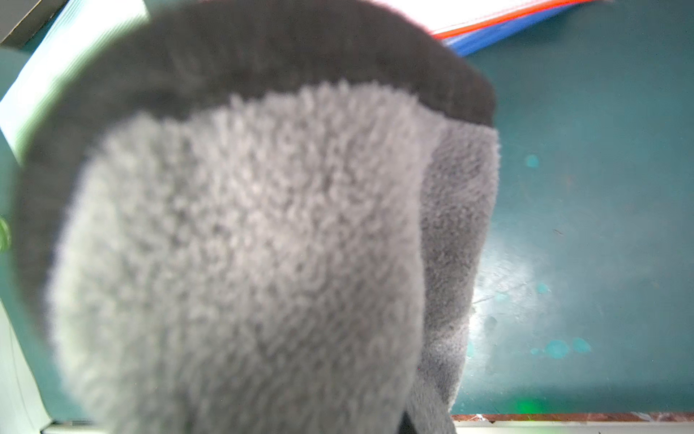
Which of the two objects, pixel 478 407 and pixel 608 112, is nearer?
pixel 608 112

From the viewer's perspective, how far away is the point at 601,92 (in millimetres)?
186

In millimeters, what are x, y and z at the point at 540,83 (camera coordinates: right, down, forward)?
(155, -99, 195)

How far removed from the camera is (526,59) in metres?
0.195

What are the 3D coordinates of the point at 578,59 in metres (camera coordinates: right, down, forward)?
(0.178, -0.113, 0.187)

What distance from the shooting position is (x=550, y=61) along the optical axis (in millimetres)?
192

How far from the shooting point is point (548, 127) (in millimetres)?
198

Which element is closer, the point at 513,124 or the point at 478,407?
the point at 513,124

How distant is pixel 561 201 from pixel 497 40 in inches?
5.31

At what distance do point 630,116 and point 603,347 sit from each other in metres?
0.179

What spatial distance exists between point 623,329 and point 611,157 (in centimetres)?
13.5

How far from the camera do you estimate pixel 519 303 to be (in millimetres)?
222

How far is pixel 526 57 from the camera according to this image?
0.195 meters

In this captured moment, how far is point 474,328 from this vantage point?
237 millimetres

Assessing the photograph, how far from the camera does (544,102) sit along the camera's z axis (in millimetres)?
196

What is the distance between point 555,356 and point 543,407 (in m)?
0.050

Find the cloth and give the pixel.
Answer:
(243, 244)
